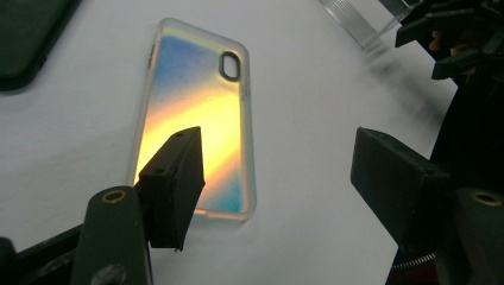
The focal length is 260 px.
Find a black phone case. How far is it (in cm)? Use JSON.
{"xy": [33, 19], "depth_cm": 14.5}
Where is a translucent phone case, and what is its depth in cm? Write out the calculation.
Location: (199, 88)
Endpoints: (148, 113), (251, 125)
Apparent size = √((251 − 148)² + (125 − 113)²) = 104 px
True size ≈ 7.4 cm
Distance = focal length × true size ÷ apparent size = 260 × 7.4 ÷ 104 = 18.5 cm
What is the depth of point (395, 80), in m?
0.374
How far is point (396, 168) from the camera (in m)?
0.080
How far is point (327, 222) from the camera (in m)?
0.192
